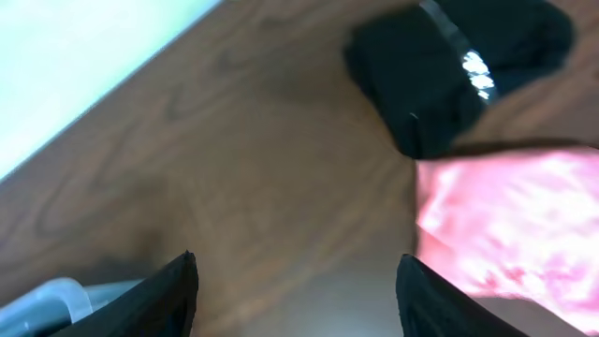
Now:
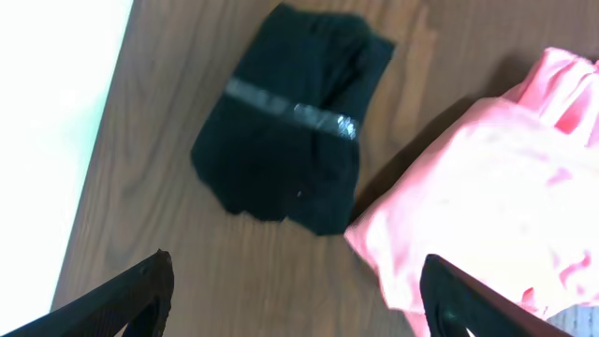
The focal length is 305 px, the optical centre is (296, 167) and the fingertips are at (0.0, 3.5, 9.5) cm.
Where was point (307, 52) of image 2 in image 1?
[514, 22]
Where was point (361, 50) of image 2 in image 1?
[554, 49]
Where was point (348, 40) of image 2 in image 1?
[552, 36]
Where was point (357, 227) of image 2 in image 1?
[437, 163]
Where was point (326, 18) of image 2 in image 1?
[549, 8]
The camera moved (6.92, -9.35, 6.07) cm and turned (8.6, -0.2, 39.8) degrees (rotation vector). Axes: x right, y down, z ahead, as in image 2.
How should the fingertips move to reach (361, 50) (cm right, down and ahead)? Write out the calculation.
Same point in image 1: (554, 49)
Lens distortion: small
Corrected for the turn = (554, 49) rotated by (-8.6, 0.2, -39.8) degrees = (425, -29)
Disparity in y = -29 - 50 = -79 px
Pixels from centre = -29 - 167 = -196 px
Depth = (focal length * move down - pixels from centre * move ahead) / disparity = (305 * (-9.35) - (-196) * 6.07) / (-79) = (-2851.75 - (-1189.72)) / (-79) = -1662.03 / (-79) = 21.0 cm
Right of the camera = (x - centre x) * depth / focal length = (361 - 296) * 21.0 / 305 = 4.5 cm
Down from the camera = (y - centre y) * depth / focal length = (50 - 167) * 21.0 / 305 = -8.1 cm
Offset = (right, down, depth) - fingertips = (4.5, -8.1, 21.0) - (0.0, 3.5, 9.5) = (4.5, -11.6, 11.5) cm
Between the fingers? no
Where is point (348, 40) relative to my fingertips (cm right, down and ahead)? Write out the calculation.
Same point in image 1: (552, 36)
Lens distortion: small
Corrected for the turn = (552, 36) rotated by (-8.6, 0.2, -39.8) degrees = (415, -36)
Disparity in y = -36 - 40 = -76 px
Pixels from centre = -36 - 167 = -203 px
Depth = (focal length * move down - pixels from centre * move ahead) / disparity = (305 * (-9.35) - (-203) * 6.07) / (-76) = (-2851.75 - (-1232.21)) / (-76) = -1619.54 / (-76) = 21.3 cm
Right of the camera = (x - centre x) * depth / focal length = (348 - 296) * 21.3 / 305 = 3.6 cm
Down from the camera = (y - centre y) * depth / focal length = (40 - 167) * 21.3 / 305 = -8.9 cm
Offset = (right, down, depth) - fingertips = (3.6, -8.9, 21.3) - (0.0, 3.5, 9.5) = (3.6, -12.4, 11.8) cm
Between the fingers? no
